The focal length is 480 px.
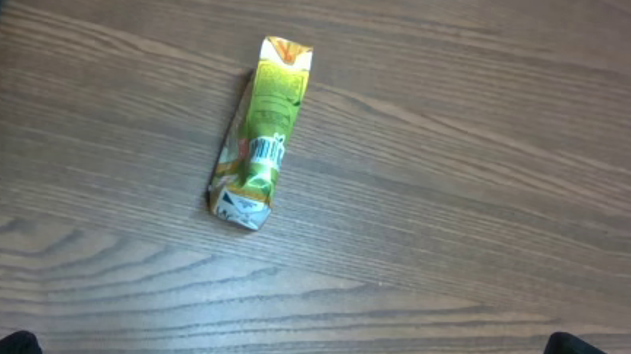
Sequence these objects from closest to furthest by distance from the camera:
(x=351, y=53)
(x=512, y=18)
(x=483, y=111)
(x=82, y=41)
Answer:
(x=82, y=41)
(x=351, y=53)
(x=483, y=111)
(x=512, y=18)

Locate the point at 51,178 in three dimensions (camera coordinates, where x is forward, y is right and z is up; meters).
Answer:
(0.312, -0.181, -0.001)

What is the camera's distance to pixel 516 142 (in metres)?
0.46

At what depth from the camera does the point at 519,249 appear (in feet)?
1.40

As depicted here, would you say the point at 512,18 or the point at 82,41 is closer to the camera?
the point at 82,41

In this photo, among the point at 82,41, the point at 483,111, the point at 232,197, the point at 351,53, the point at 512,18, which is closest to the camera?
the point at 232,197

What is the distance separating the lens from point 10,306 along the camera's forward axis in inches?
11.04

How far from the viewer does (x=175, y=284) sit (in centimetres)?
31.8

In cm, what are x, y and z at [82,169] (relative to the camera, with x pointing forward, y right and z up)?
(32.1, -16.4, 0.5)

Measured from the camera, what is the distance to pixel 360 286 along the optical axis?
14.33 inches

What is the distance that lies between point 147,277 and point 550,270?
34.2 centimetres

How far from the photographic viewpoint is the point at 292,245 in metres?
0.36

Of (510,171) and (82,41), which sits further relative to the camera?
(510,171)

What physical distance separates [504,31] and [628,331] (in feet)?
1.02

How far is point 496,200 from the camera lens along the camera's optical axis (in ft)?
1.42

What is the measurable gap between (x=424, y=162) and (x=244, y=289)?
0.634 ft

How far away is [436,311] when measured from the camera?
38.0cm

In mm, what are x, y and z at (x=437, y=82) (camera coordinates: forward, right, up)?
(455, 114, 88)

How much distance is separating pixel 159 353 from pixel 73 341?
0.05 meters

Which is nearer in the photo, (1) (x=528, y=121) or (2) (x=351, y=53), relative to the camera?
(2) (x=351, y=53)

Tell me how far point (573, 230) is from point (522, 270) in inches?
2.94

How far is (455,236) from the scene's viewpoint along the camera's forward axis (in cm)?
40.7

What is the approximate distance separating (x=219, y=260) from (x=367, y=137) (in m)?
0.16
